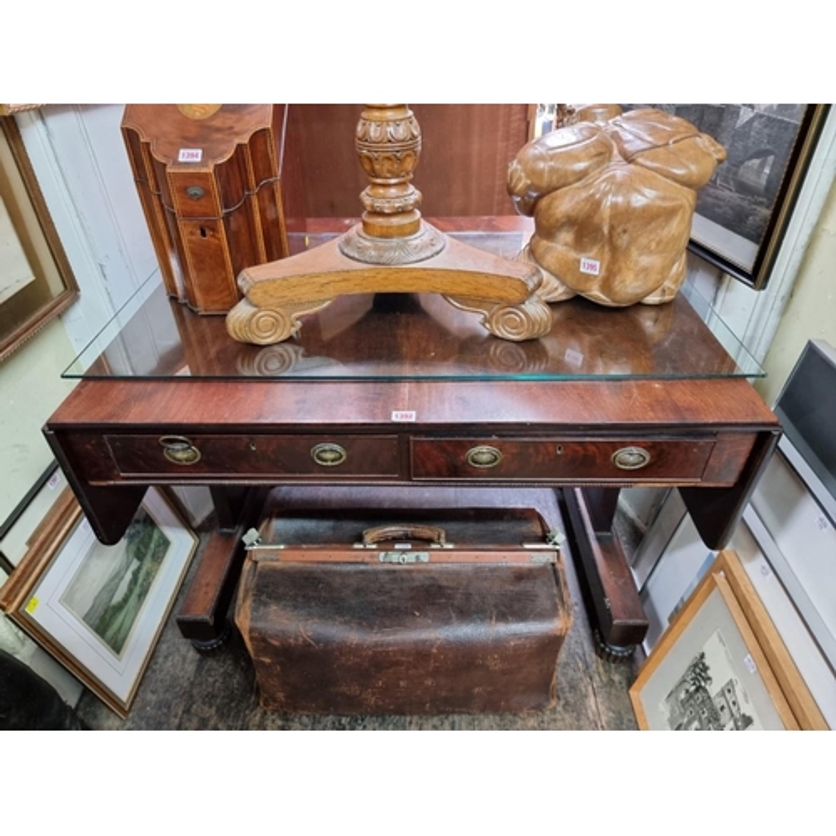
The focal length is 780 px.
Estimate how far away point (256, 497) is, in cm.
163.5
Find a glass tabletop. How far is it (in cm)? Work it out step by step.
Position in the image: (420, 340)
Edge pixels: (79, 355), (736, 340)
Size in pixels = √((736 - 79)² + (355 - 340)²) = 657 px
True size ≈ 91.2 cm
Distance from the camera = focal length · true size / size in pixels = 780 · 91.2 / 657 = 108.3 cm
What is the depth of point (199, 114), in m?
1.04
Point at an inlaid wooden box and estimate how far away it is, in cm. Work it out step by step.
Position in the image: (209, 193)
Edge pixels: (198, 106), (223, 311)
Size in pixels = √((223 - 198)² + (311 - 106)²) = 207 px
True size ≈ 28.1 cm
Distance from the camera = focal length · true size / size in pixels = 780 · 28.1 / 207 = 105.9 cm
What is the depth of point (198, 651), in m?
1.47
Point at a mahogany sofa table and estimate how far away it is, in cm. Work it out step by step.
Position in the image: (415, 418)
Edge pixels: (49, 423), (776, 423)
Size in pixels = 776 - 49 = 727 px
True size ≈ 95.6 cm
Distance from the camera = focal length · true size / size in pixels = 780 · 95.6 / 727 = 102.6 cm
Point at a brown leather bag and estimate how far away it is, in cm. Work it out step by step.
Position in the image: (403, 612)
Edge pixels: (236, 612), (570, 609)
Size in pixels = √((570 - 236)² + (612 - 609)²) = 334 px
True size ≈ 53.5 cm
Distance from the camera = focal length · true size / size in pixels = 780 · 53.5 / 334 = 124.9 cm
